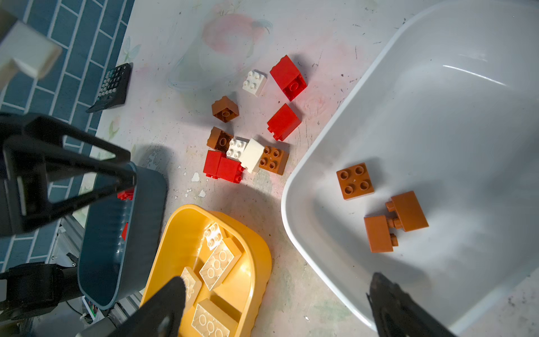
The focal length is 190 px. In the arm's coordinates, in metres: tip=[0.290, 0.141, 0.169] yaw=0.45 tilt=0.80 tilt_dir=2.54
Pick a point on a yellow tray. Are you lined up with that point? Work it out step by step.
Yellow tray: pixel (184, 250)
Going straight down, the gripper lands at: (328, 246)
Offset right in the picture ≈ -0.230 m
Offset up in the picture ≈ -0.018 m
Picture right, in the arm's axes = (cos(yaw), sin(yaw)) = (cos(0.45), sin(0.45)) = (0.900, 0.435)
Picture up, in the arm's axes = (-sin(yaw), cos(yaw)) = (-0.435, 0.900)
Move = offset right × picture right + offset up × picture up = -0.230 × (0.900, 0.435) + (-0.018) × (-0.435, 0.900) = (-0.199, -0.116) m
Goal = tip + move = (0.290, 0.141) + (-0.199, -0.116) = (0.091, 0.025) m
Length of the move = √((-0.199)² + (-0.116)²) = 0.230 m
Lined up (within 0.02 m)? 0.230 ≥ 0.02, so no
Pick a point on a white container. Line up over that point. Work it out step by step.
White container: pixel (436, 117)
Going straight down, the gripper lands at: (328, 246)
Offset right in the picture ≈ 0.119 m
Offset up in the picture ≈ 0.127 m
Picture right, in the arm's axes = (cos(yaw), sin(yaw)) = (cos(0.45), sin(0.45)) = (0.900, 0.435)
Picture up, in the arm's axes = (-sin(yaw), cos(yaw)) = (-0.435, 0.900)
Move = offset right × picture right + offset up × picture up = 0.119 × (0.900, 0.435) + 0.127 × (-0.435, 0.900) = (0.052, 0.166) m
Goal = tip + move = (0.290, 0.141) + (0.052, 0.166) = (0.342, 0.307) m
Length of the move = √(0.052² + 0.166²) = 0.174 m
Lined up already (within 0.02 m)? 0.174 ≥ 0.02, so no
